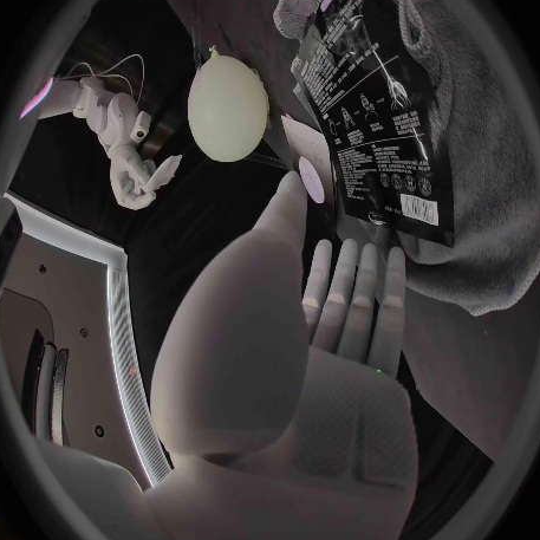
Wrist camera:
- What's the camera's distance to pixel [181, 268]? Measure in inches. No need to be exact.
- 40 in
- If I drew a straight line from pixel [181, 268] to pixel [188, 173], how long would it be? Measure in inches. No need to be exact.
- 25 in
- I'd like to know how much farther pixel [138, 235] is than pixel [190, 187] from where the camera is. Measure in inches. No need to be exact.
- 8 in
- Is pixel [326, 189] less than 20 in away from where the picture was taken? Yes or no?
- yes
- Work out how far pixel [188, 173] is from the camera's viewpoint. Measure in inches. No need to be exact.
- 44 in
